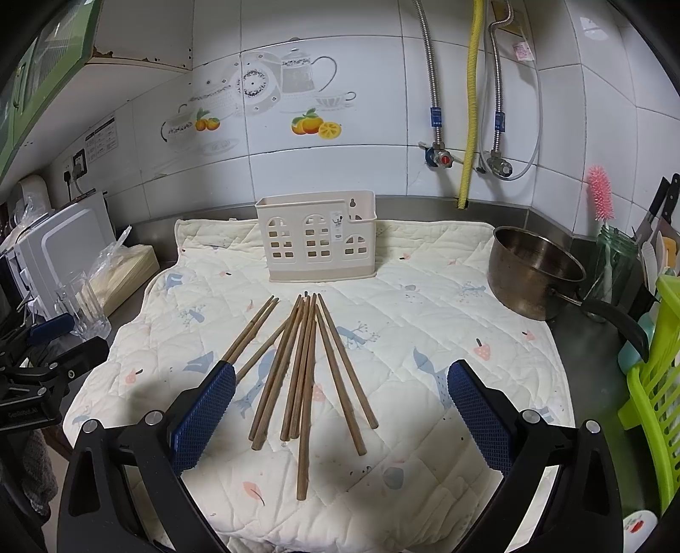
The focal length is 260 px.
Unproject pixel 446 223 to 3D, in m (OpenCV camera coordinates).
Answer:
(0.228, -0.140, 0.511)

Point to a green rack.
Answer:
[655,382]

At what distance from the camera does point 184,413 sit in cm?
6.7

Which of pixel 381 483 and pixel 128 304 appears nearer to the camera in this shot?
pixel 381 483

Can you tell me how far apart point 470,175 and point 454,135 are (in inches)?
3.63

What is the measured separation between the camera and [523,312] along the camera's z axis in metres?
0.338

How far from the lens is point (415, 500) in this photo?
159 millimetres

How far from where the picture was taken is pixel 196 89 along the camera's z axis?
38.7cm

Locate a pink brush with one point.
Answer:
[601,194]

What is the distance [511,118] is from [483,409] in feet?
2.001

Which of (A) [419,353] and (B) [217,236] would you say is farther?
(B) [217,236]

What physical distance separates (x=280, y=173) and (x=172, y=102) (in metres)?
0.344

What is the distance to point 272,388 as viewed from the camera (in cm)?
27.0

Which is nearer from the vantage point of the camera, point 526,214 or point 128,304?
point 128,304

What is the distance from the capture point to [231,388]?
0.102 metres

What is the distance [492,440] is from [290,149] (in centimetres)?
55.6

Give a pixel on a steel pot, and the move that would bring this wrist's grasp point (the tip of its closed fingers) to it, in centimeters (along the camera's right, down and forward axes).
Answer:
[535, 272], offset (27.5, -5.9, 16.3)

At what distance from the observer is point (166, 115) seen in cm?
41.5

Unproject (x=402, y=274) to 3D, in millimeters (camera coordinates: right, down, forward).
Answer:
(114, -27, 465)

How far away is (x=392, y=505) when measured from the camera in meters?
0.158
